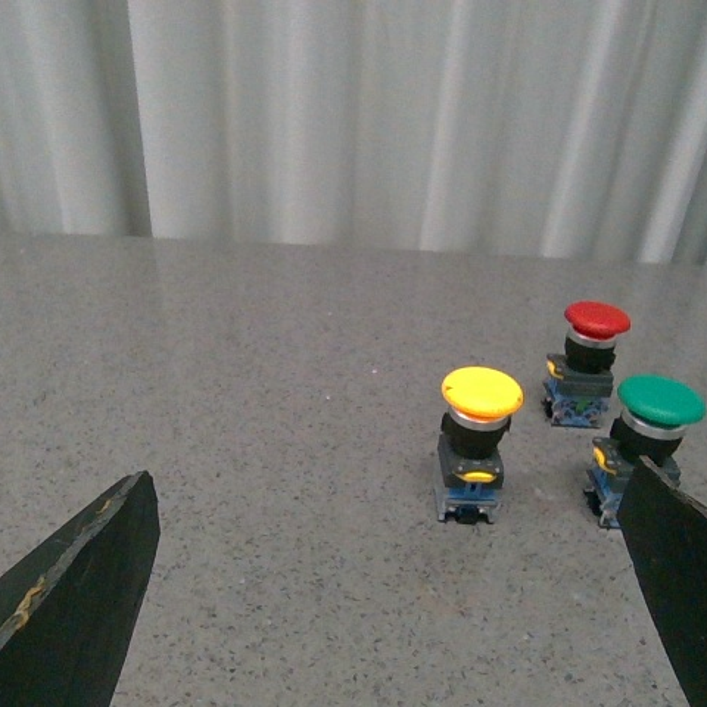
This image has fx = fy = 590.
Can you tell which is nearer the fingertips, the green-capped button at pixel (662,401) or the red-capped button at pixel (597,320)? Answer: the green-capped button
Tool tip moves 11 cm along its heading. Still short of the yellow cap at pixel (482,394) afterwards? True or false? Answer: true
left/right distance from the fingertips to the yellow cap at pixel (482,394) Answer: right: 6.5 cm
